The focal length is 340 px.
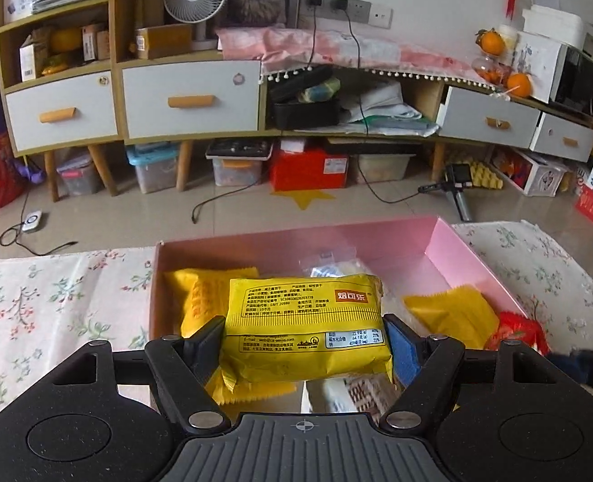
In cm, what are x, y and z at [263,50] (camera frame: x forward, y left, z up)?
(75.5, 8.5, 47.9)

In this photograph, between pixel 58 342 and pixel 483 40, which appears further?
pixel 483 40

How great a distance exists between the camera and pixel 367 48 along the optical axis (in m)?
0.82

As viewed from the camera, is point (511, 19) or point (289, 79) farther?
point (511, 19)

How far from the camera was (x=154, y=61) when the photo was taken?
69.9cm

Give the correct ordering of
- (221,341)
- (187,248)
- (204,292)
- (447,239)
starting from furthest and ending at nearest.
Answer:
(447,239)
(187,248)
(204,292)
(221,341)

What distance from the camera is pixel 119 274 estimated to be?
27.1 cm

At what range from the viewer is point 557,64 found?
834 millimetres

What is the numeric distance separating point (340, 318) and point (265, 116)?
2.744 ft

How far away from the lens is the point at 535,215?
1080 millimetres

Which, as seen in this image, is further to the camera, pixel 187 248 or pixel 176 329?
pixel 187 248

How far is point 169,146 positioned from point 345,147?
0.52m

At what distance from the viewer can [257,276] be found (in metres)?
0.26

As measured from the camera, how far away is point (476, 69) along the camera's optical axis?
1041 millimetres

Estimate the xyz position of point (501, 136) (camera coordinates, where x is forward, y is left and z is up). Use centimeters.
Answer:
(99.4, -71.9, 37.1)

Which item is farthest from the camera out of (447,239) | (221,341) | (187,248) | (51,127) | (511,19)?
(511,19)

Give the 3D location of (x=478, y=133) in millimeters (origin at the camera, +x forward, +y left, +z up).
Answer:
(975, -610, 363)

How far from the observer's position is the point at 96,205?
0.90 metres

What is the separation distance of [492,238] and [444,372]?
1.135 ft

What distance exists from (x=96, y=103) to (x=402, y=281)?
2.823 feet

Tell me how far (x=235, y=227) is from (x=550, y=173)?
1.30 m

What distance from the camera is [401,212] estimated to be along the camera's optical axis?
0.97 metres

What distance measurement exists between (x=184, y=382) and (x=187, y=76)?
2.767 feet
